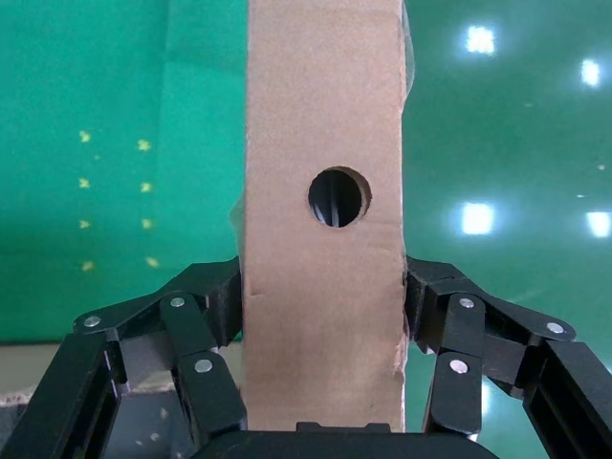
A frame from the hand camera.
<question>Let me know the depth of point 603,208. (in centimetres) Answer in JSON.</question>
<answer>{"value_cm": 60}</answer>
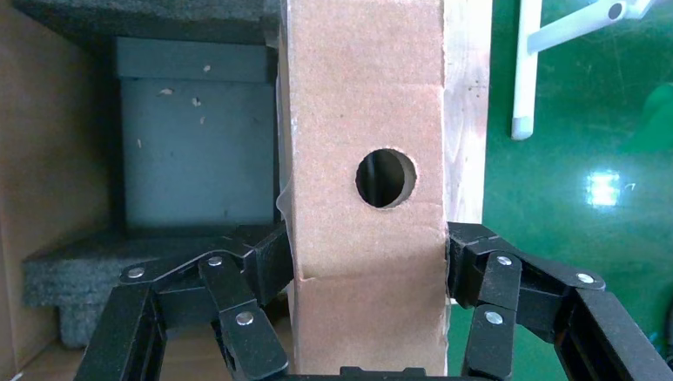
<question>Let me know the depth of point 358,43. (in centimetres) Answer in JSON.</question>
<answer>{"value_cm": 12}</answer>
